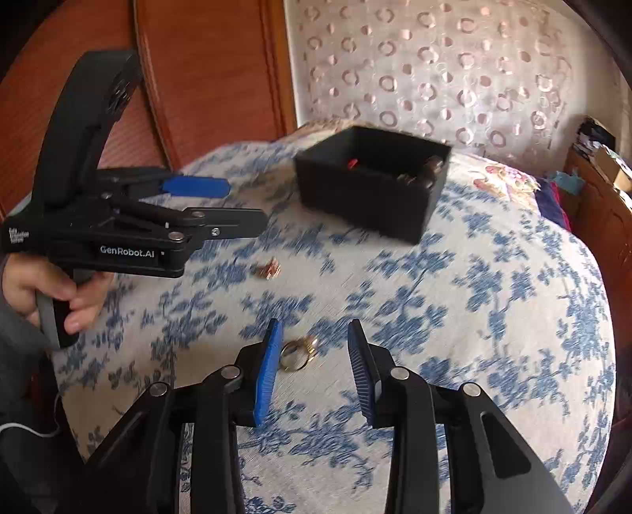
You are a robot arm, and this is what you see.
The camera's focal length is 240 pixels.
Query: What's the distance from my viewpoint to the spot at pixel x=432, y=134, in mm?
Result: Maybe 1607 millimeters.
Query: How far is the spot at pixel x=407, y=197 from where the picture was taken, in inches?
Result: 6.7 inches, roughly.
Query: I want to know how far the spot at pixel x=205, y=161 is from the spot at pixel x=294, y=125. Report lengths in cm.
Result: Roughly 215.1 centimeters in a straight line.
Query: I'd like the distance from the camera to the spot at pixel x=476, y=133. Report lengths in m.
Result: It's 1.388 meters away.
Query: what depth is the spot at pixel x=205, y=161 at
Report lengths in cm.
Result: Approximately 39.6 centimeters.
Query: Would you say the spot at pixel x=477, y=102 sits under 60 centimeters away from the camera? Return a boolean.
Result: False
